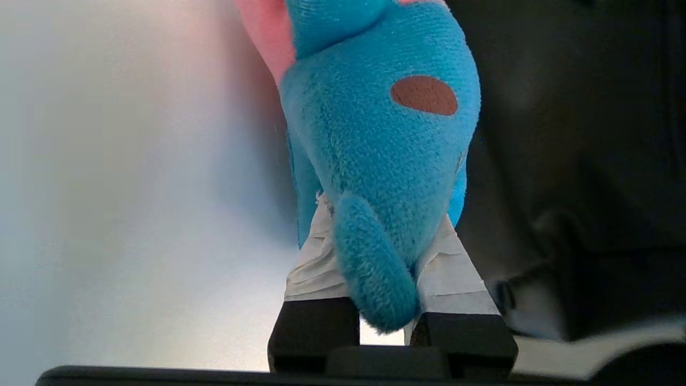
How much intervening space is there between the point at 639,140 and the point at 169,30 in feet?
1.005

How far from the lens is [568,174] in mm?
255

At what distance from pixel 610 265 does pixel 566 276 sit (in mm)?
31

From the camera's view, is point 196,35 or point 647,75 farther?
point 647,75

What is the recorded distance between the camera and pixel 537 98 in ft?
0.834

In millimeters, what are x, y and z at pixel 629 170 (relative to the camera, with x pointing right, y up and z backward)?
(206, 20, -249)

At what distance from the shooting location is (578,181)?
10.01 inches

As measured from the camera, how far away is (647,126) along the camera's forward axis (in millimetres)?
250

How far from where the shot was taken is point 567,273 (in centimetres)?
26.1

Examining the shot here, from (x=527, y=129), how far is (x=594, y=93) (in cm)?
5.3

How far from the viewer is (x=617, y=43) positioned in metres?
0.250

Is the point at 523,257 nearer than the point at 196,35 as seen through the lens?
No

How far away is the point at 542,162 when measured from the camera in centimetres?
25.7

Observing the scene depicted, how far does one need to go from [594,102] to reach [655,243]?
111mm

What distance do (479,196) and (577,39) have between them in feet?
0.436

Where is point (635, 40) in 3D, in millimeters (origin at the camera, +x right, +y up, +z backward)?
(209, 113, -248)

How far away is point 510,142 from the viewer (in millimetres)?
260

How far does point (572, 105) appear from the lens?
252 mm

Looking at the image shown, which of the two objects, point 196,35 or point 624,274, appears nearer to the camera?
point 196,35

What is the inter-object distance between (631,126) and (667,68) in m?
0.045

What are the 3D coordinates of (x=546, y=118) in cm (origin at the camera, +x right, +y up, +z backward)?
(14.9, 5.8, -25.4)
